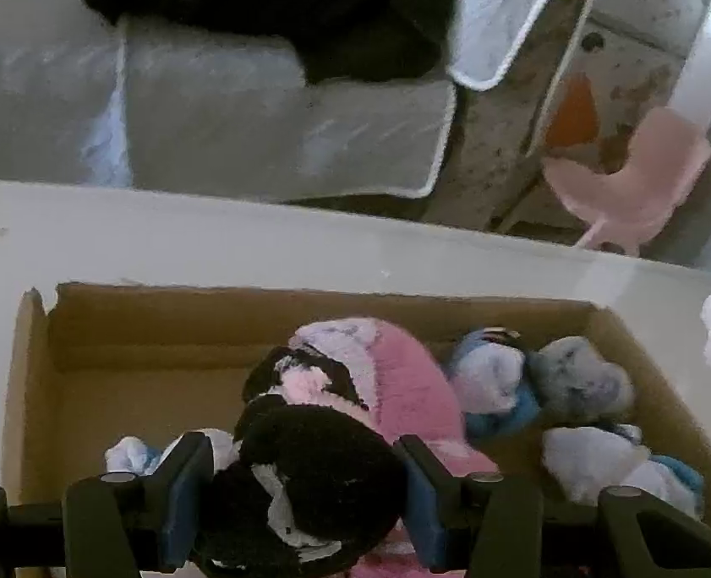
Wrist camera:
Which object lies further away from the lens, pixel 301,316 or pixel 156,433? Pixel 301,316 is further away.
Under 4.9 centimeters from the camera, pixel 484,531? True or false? false
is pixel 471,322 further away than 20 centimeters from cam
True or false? true
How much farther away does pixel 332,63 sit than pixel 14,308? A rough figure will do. Pixel 332,63 sits 69 centimeters further back.
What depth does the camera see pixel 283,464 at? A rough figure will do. It's about 13 centimeters away.
